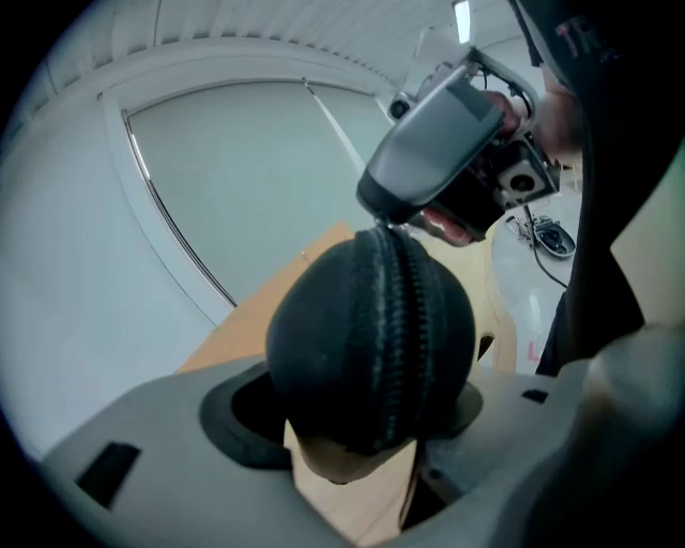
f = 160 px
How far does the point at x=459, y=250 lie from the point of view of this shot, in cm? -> approx. 52.1 centimetres
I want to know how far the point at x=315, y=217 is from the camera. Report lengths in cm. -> approx. 112.8 centimetres
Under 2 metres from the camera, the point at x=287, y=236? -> yes
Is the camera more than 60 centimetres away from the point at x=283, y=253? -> yes
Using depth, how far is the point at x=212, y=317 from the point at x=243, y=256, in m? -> approx. 0.357 metres
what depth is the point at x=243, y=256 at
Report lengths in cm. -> approx. 78.0 centimetres
